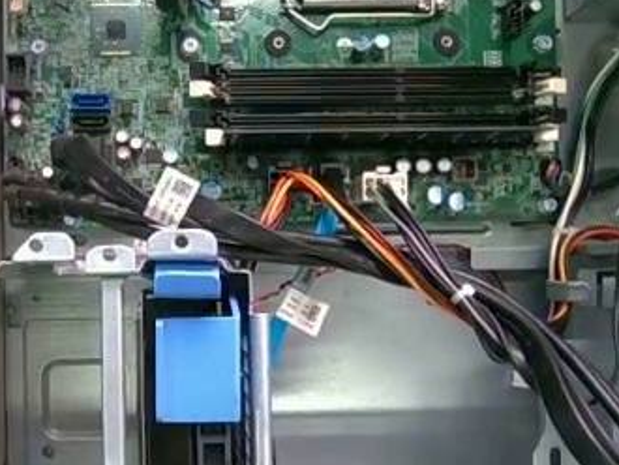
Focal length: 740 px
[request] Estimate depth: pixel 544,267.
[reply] 0.353 m, roughly.
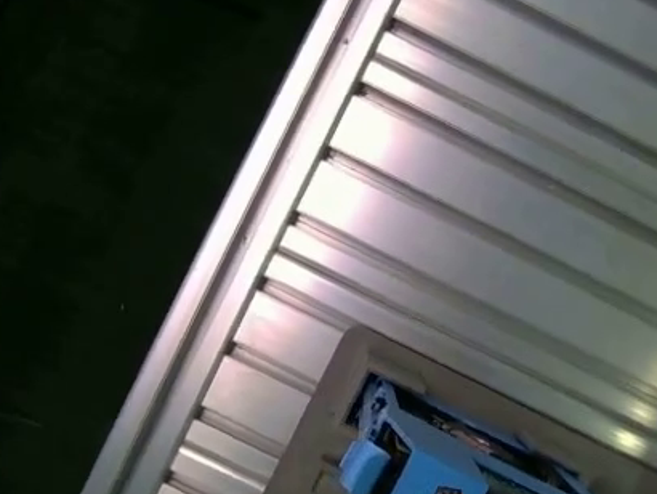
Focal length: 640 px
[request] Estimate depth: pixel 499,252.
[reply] 0.344 m, roughly.
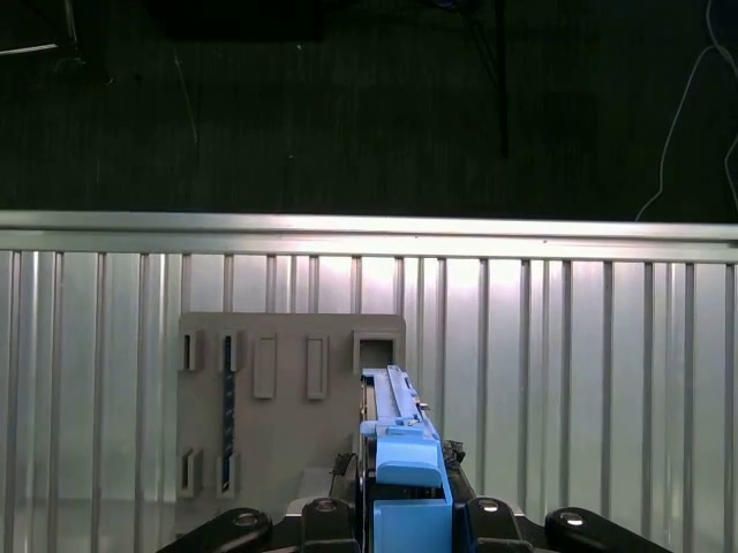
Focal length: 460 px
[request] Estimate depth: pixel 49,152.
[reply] 1.233 m, roughly.
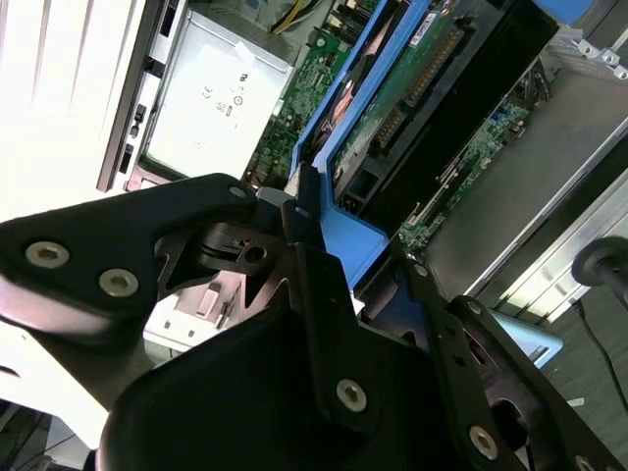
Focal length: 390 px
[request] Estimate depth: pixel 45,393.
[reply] 0.069 m, roughly.
